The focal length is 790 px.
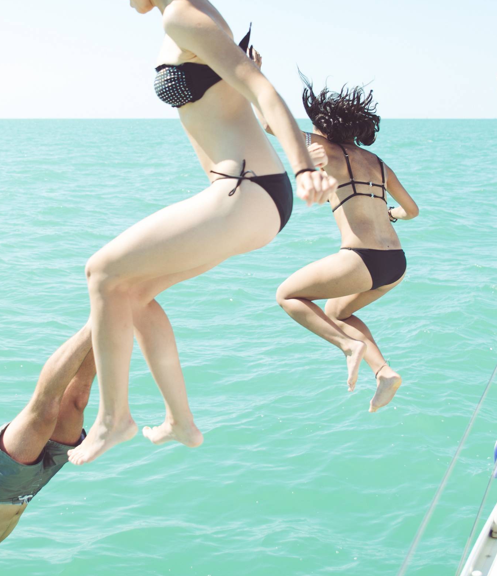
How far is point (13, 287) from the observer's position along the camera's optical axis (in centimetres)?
1725

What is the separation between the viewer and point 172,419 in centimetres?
383

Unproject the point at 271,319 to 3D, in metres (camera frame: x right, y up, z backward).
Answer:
(0.45, -0.60, -15.20)

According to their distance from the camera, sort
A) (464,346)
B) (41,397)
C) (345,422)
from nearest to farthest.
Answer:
(41,397), (345,422), (464,346)

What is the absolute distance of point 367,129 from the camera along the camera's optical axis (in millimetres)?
4977

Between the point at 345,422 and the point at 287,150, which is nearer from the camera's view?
the point at 287,150

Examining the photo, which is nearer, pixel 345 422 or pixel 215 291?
pixel 345 422

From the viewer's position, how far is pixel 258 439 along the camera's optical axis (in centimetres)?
1004

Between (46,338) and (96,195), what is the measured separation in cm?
1961

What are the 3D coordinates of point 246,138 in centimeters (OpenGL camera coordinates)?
(-1, 63, -332)

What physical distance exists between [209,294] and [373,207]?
12.1 meters

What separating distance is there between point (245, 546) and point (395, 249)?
4133 millimetres

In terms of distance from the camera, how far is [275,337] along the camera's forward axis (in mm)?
14077

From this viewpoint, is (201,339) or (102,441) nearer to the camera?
(102,441)

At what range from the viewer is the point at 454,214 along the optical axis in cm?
2764

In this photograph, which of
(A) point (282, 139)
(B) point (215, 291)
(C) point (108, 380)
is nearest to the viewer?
(A) point (282, 139)

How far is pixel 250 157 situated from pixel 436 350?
10.7 meters

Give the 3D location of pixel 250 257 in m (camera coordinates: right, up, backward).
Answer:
(0.04, 0.82, -21.39)

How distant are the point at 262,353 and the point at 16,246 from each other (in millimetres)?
11161

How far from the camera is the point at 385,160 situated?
194 feet

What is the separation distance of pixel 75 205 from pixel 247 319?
644 inches

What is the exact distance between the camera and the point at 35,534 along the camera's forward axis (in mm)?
8145

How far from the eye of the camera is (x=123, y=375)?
141 inches
